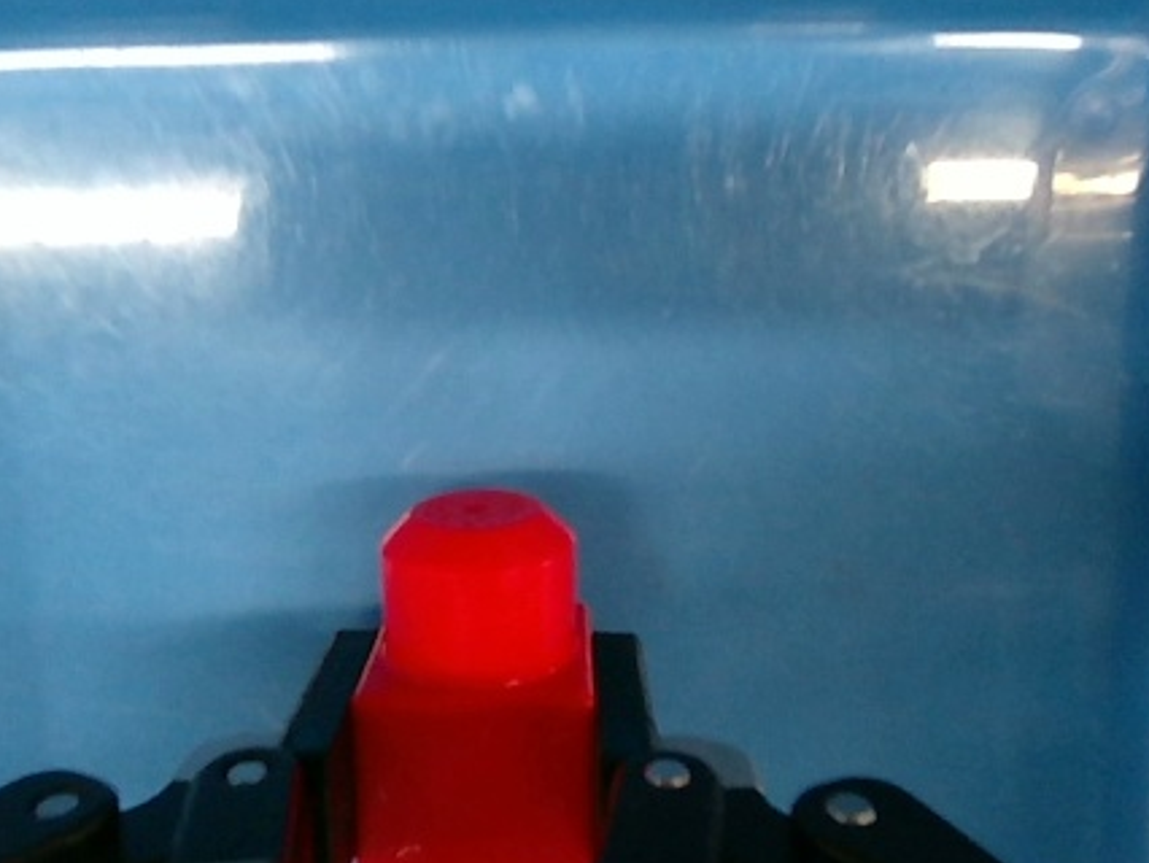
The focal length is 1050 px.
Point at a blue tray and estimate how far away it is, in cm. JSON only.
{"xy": [486, 87], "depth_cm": 15.7}
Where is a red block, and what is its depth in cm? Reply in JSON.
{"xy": [478, 613], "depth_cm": 13.3}
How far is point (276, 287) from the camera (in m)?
0.159
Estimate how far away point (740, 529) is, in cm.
17.0
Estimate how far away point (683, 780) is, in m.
0.116
